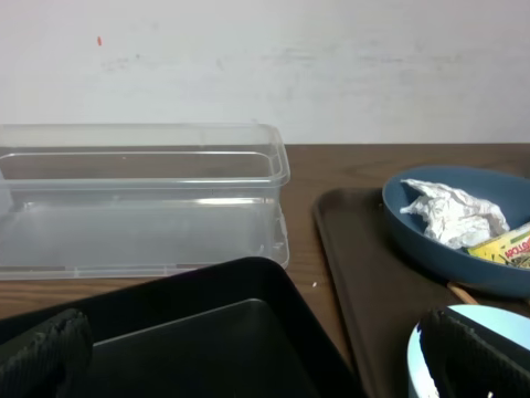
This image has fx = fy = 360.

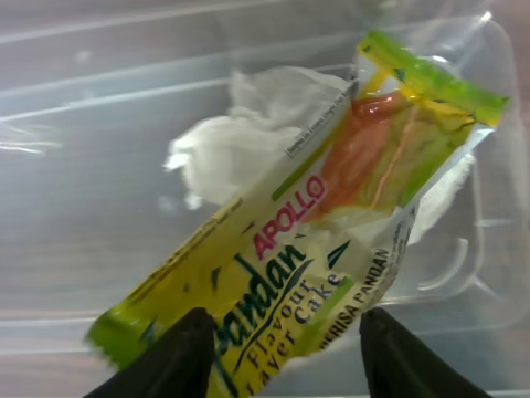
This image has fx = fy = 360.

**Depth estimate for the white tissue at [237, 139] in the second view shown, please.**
It's about 177 mm away.

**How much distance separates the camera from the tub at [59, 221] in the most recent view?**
Depth: 205 mm.

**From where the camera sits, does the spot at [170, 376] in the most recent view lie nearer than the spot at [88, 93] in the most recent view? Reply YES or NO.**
YES

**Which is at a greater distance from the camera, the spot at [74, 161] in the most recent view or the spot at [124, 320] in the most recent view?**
I think the spot at [74, 161] in the most recent view.

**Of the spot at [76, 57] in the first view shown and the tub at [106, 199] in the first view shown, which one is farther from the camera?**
The farther one is the spot at [76, 57] in the first view shown.

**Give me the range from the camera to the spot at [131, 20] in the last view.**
Its depth is about 191 mm.

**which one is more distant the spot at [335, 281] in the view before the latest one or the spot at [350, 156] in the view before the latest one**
The spot at [350, 156] in the view before the latest one is the more distant one.

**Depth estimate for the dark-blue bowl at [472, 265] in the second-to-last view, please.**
Looks like 292 mm.

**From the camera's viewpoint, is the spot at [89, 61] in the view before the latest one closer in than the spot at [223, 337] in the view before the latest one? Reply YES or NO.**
NO

